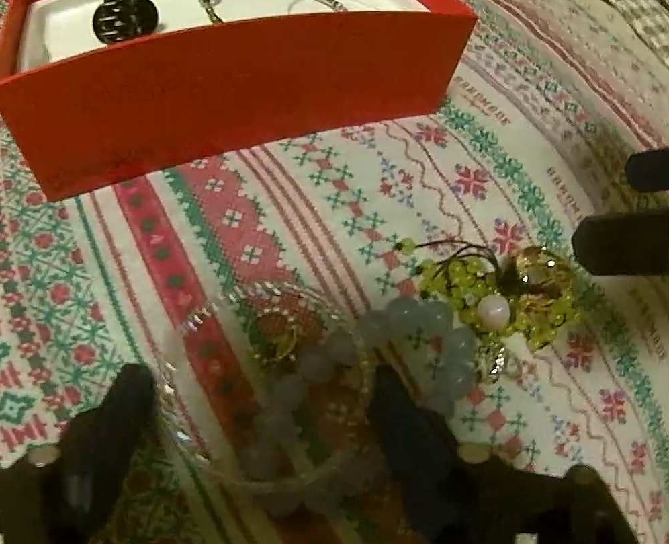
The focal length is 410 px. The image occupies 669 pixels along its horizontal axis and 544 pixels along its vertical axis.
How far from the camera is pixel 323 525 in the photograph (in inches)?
3.99

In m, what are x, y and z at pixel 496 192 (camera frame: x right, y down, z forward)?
(0.072, -0.033, 0.168)

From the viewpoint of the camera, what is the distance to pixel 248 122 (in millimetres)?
142

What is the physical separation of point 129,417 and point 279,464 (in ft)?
0.147

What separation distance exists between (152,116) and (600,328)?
19.4 cm

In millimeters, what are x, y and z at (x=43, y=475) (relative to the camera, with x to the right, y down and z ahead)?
(-53, 40, 57)

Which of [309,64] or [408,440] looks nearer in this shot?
[408,440]

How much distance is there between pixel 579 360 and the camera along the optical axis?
0.474 feet

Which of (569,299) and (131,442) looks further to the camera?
(569,299)

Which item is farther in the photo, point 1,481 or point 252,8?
point 252,8

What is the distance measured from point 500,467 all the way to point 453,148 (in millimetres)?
138

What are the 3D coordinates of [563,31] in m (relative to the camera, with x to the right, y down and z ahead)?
(0.212, -0.203, 0.277)

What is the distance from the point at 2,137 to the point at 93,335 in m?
0.108

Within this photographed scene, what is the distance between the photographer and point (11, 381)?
94mm

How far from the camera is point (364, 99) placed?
15.9 centimetres

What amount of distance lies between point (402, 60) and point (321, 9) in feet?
0.155

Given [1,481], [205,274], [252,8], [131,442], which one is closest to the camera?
[1,481]

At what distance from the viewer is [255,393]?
0.377 ft

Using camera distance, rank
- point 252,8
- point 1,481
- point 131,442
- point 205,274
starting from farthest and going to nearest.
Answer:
point 252,8, point 205,274, point 131,442, point 1,481

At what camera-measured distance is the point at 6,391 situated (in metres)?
0.092

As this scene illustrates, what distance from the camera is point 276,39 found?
115 millimetres

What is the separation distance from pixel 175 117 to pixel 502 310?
5.01 inches

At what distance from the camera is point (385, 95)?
16.2 cm
